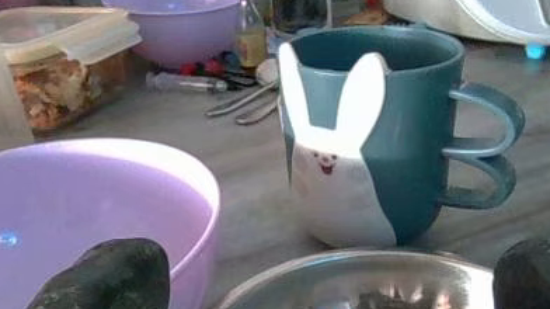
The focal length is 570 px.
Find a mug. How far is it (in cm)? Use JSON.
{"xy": [371, 94], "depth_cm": 21.7}
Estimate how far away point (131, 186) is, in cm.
24.6
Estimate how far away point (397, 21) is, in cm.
63.7
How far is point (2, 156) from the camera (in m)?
0.25
